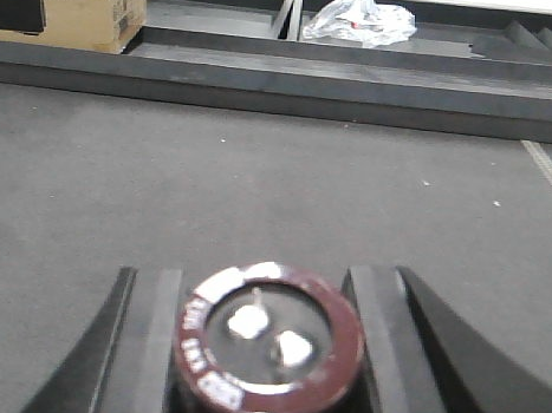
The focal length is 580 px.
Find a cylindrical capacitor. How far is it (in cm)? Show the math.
Location: (268, 348)
Endpoints: (175, 358), (361, 358)
Span in the image = 361 − 175 = 186 px
Real span ≈ 2.7 cm
Depth = focal length × real span ÷ span in the image = 580 × 2.7 ÷ 186 = 8.4 cm
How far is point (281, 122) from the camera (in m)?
0.969
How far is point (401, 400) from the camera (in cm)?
8.0
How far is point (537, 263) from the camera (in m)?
0.702
